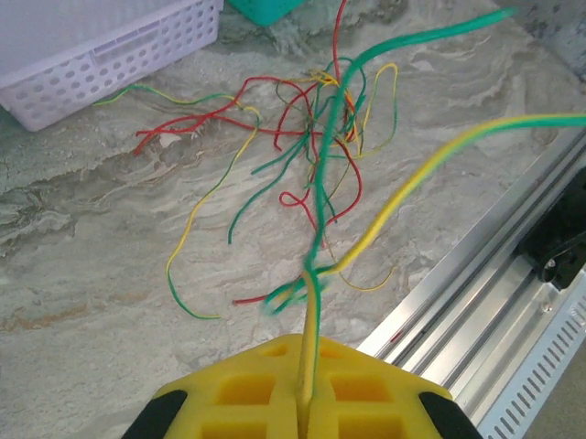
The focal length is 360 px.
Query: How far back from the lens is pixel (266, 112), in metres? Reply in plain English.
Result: Relative to the camera, pixel (266, 112) sits at a depth of 0.421 metres.
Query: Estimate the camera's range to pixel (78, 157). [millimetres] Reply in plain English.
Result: Pixel (78, 157) lies at roughly 356 millimetres from the camera.
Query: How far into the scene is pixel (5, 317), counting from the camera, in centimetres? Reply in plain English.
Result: From where the picture was taken, pixel (5, 317) is about 29.5 centimetres away.
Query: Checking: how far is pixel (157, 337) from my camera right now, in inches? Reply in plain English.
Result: Pixel (157, 337) appears at a camera distance of 12.3 inches.
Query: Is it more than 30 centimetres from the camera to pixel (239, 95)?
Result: Yep
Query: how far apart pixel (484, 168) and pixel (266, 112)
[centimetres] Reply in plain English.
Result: A string stretched from pixel (484, 168) to pixel (266, 112) would measure 28.6 centimetres.
